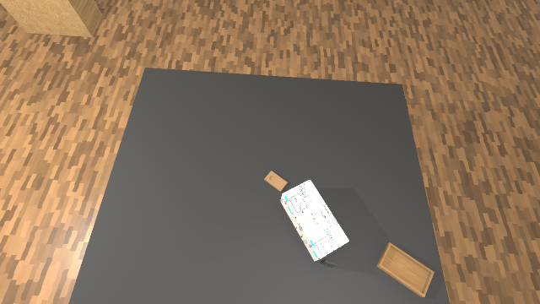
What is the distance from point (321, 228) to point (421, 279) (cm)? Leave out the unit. 35.5
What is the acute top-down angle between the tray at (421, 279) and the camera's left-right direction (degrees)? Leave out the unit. 35
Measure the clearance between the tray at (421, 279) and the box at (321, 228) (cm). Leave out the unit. 12.1
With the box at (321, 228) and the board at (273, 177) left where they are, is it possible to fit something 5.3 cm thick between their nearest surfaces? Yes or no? No
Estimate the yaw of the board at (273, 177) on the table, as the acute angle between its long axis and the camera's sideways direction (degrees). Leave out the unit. 38
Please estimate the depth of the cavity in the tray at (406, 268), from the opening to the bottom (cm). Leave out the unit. 1.5
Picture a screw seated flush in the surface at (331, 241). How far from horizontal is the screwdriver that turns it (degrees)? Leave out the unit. 90
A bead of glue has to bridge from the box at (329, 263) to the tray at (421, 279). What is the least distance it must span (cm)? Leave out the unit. 14.0
